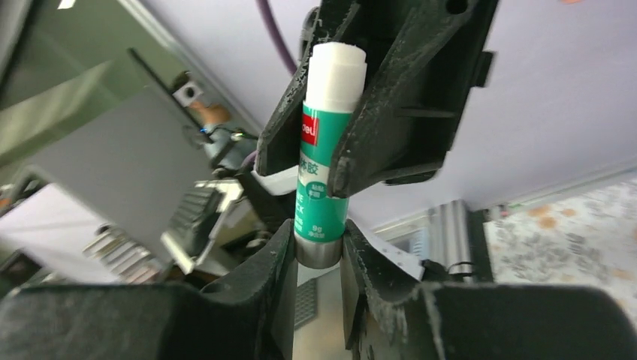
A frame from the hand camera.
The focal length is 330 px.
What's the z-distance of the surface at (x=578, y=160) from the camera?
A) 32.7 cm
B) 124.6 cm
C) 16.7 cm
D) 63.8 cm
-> D
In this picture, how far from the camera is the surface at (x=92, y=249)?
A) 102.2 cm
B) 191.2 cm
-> B
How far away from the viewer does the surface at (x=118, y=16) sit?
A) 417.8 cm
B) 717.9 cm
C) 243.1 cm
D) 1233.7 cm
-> C
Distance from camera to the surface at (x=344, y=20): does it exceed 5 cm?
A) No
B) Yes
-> B
